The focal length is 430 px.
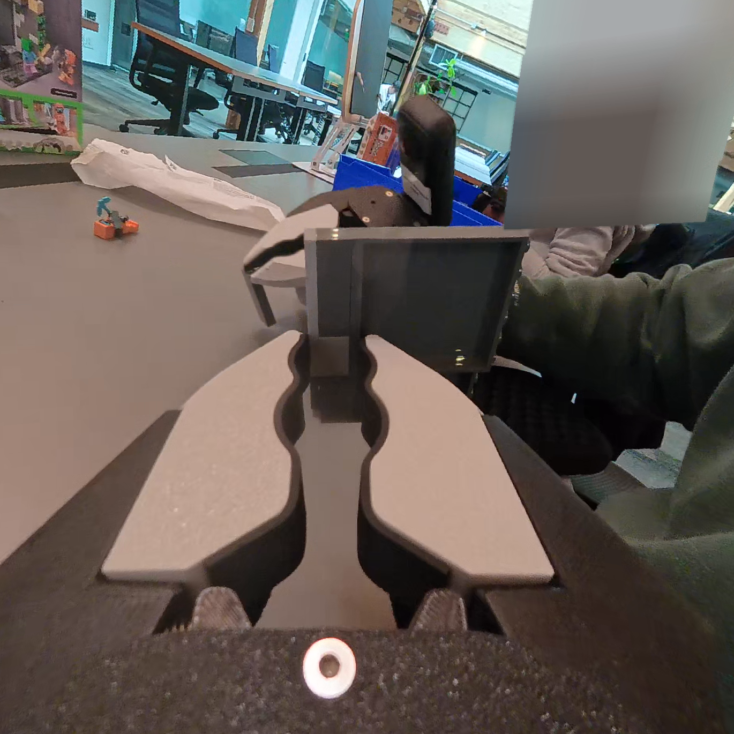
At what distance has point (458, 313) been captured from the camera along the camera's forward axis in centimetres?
13.6

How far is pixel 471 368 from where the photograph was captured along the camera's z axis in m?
0.149

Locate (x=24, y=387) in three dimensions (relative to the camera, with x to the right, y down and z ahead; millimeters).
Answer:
(-182, 10, 215)

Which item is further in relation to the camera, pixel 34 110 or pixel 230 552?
pixel 34 110

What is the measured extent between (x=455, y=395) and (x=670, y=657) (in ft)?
0.186

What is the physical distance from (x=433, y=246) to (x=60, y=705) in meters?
0.117

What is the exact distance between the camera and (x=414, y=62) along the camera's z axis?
2.532 metres

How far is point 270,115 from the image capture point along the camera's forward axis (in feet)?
13.405

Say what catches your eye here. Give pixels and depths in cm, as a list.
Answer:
- green sleeve (630, 329): 40.4 cm
- white paper bag (167, 184): 47.5 cm

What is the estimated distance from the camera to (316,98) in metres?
4.230

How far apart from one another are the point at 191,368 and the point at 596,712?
27.6 cm

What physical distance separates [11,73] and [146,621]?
0.604 metres

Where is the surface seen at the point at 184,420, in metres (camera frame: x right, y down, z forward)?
(-0.039, 0.011, 0.088)

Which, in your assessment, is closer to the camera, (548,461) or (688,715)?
(688,715)

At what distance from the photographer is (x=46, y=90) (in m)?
0.459

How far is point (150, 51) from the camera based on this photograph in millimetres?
2924

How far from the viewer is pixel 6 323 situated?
24.6 cm

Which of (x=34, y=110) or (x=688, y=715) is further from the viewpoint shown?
(x=34, y=110)
